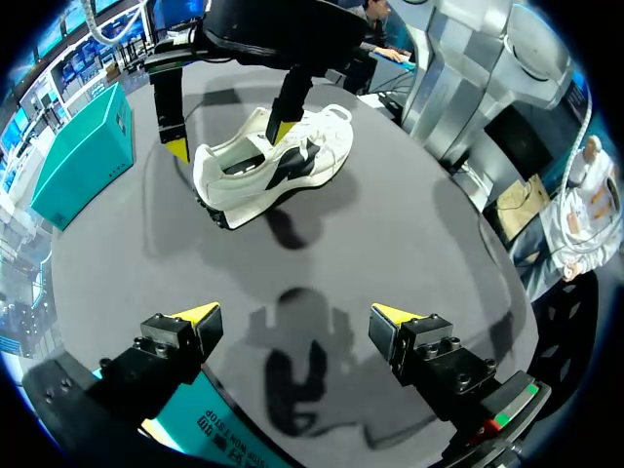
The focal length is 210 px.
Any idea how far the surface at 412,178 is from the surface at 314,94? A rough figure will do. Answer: The segment joining the surface at 412,178 and the surface at 314,94 has a length of 35 centimeters.
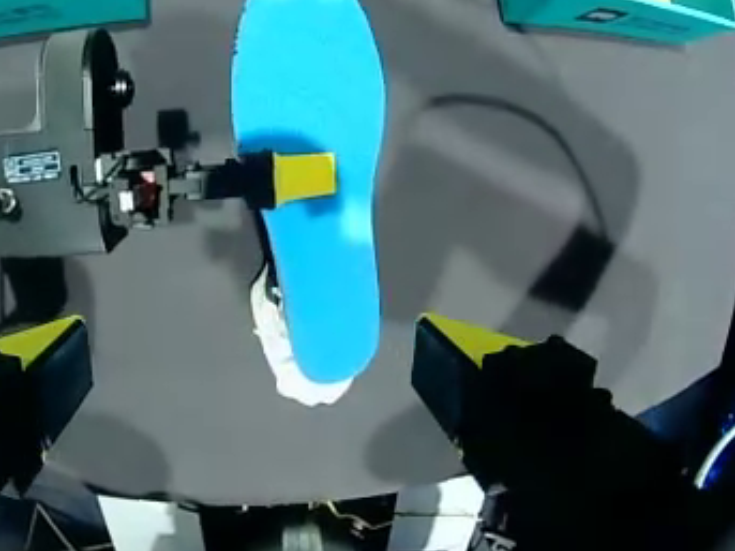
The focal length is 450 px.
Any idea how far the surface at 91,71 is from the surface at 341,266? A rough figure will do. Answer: The segment joining the surface at 91,71 and the surface at 341,266 has a length of 17 centimeters.
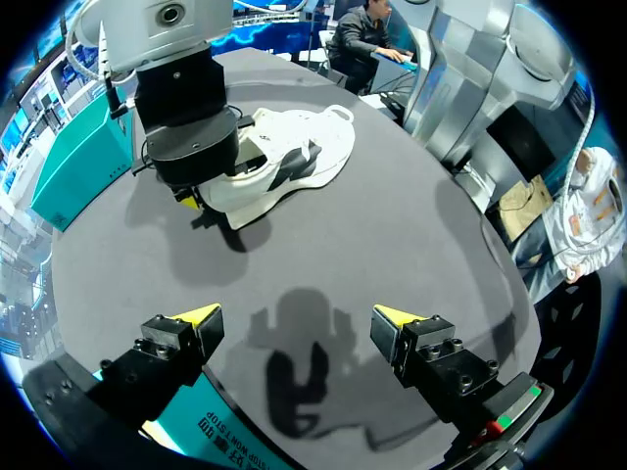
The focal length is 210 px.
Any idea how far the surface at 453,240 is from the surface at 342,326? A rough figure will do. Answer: The segment joining the surface at 453,240 and the surface at 342,326 has a length of 26 centimeters.
